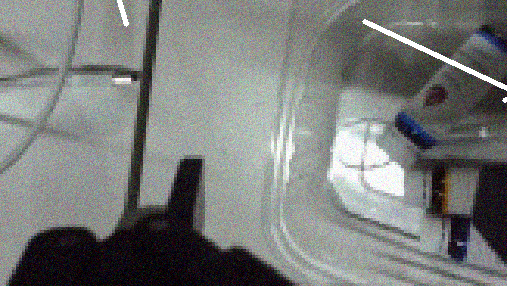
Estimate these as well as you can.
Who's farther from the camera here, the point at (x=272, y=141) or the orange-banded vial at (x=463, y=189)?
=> The point at (x=272, y=141).
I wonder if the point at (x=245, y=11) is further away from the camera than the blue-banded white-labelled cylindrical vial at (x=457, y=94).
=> Yes.
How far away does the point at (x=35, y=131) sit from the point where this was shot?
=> Around 34.9 centimetres.
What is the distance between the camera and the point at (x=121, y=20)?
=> Around 33.1 centimetres.
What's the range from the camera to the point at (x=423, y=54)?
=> Around 26.8 centimetres.
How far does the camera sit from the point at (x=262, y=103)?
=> Around 30.5 centimetres.
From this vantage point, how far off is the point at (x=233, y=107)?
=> Around 31.3 centimetres.
